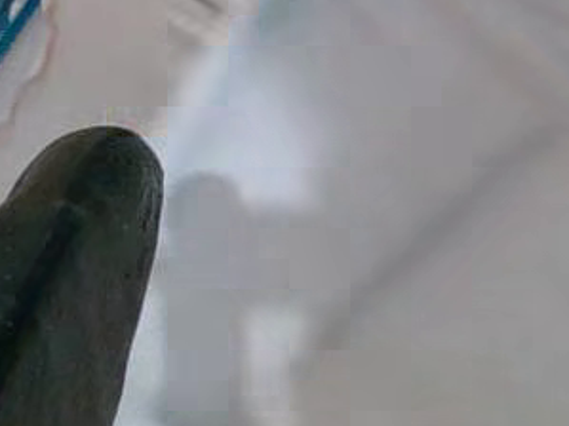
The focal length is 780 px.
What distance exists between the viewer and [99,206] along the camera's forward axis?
8.2 cm

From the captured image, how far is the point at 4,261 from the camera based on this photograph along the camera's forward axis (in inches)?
2.81

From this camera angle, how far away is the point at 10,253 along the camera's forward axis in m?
0.072

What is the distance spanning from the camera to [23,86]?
0.658 m

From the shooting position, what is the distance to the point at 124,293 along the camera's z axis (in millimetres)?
91

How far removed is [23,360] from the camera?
0.219ft

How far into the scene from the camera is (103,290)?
83 millimetres

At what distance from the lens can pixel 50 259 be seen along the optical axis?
0.237 feet
